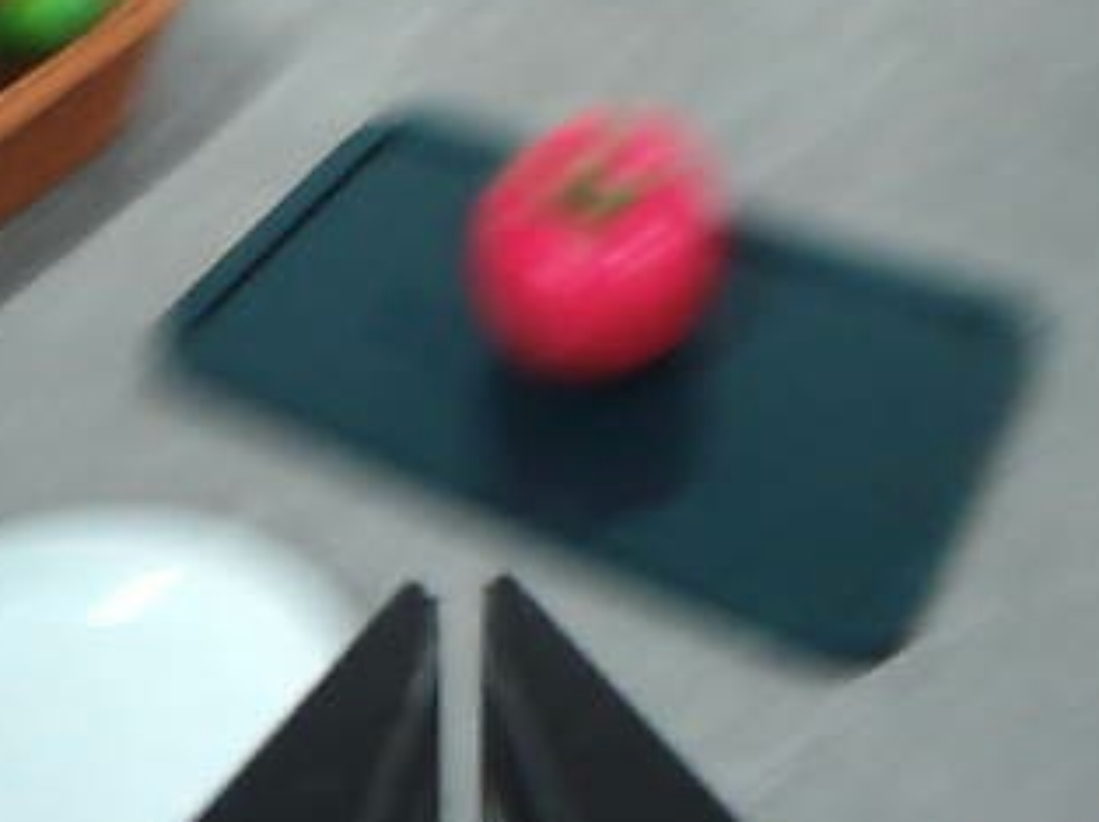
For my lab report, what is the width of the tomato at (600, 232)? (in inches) roughly 3.3 in
